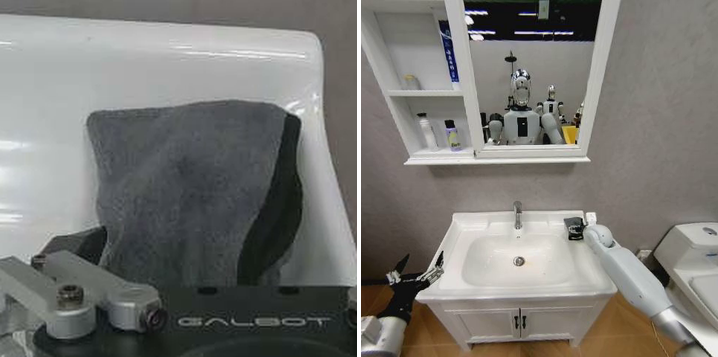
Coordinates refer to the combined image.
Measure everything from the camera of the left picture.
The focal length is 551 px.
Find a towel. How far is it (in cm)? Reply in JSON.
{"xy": [194, 188], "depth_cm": 21.9}
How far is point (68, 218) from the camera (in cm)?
27.9
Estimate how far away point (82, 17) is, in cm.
30.0
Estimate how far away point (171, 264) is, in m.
0.201
